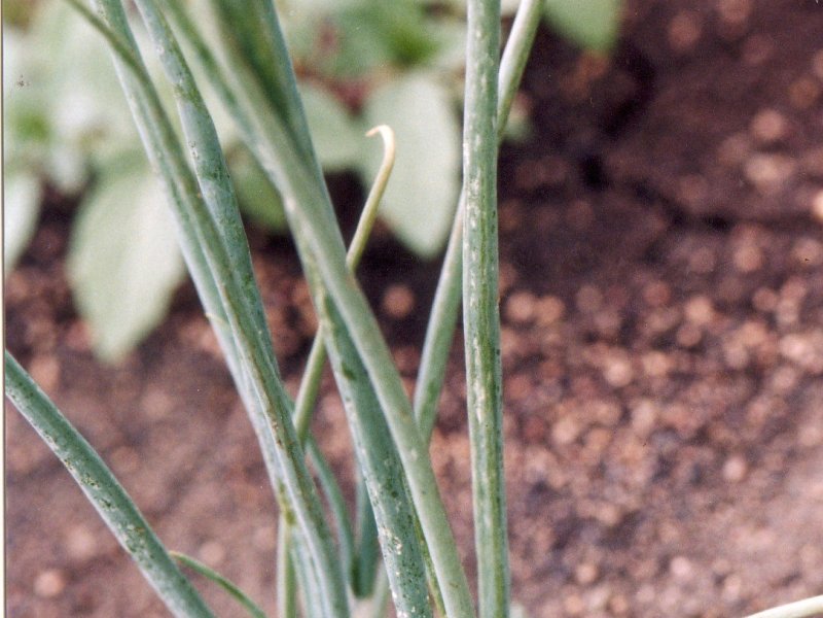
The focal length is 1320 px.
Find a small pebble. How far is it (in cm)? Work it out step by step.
Location: (768, 171)
Opposite edges: (743, 172), (793, 169)
Size in pixels = √((793 - 743)² + (172 - 169)²) = 50 px
Actual size ≈ 1.5 cm
Distance from the camera = focal length × actual size / size in pixels = 1320 × 1.5 / 50 = 39.6 cm
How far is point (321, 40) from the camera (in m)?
0.386
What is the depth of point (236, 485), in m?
0.361
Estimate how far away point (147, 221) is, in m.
0.363
